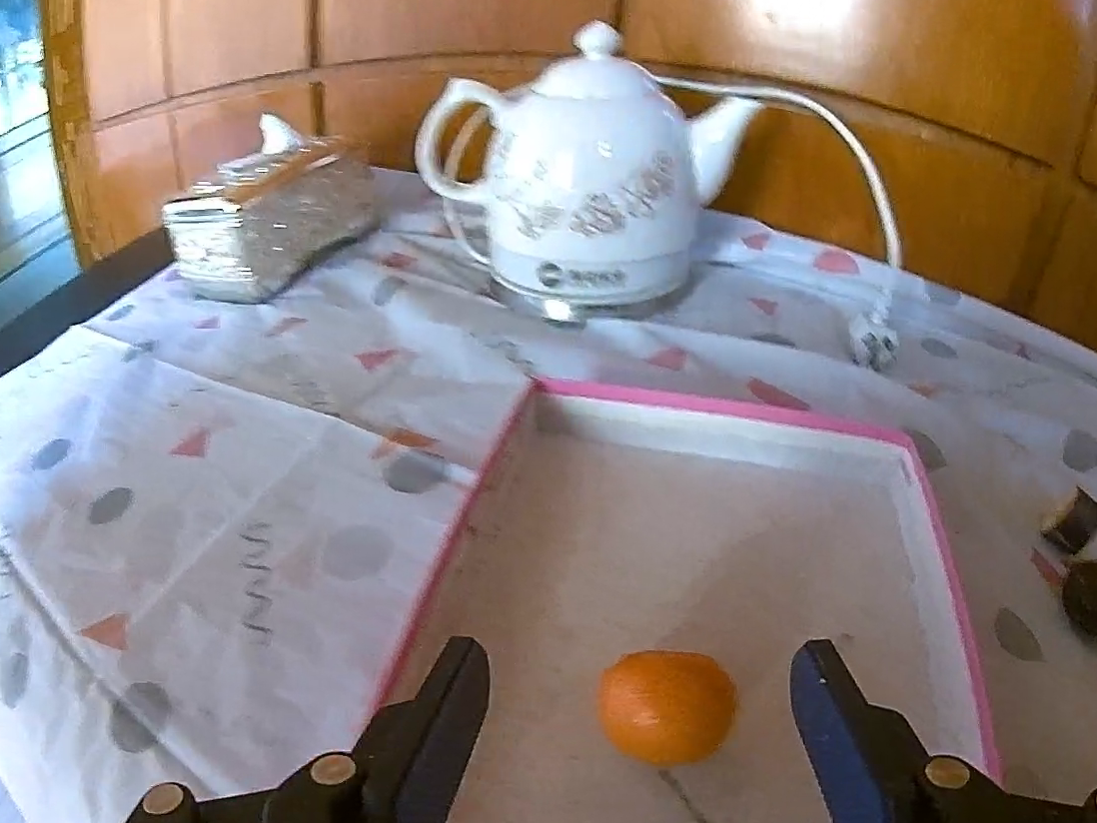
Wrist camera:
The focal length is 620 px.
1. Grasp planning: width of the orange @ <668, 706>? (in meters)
roughly 0.040 meters
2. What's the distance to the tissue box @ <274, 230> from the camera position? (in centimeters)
The tissue box @ <274, 230> sits about 39.5 centimeters away.
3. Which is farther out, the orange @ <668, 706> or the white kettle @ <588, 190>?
That would be the white kettle.
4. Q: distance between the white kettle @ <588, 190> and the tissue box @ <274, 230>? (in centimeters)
Best guess: 26.6 centimeters.
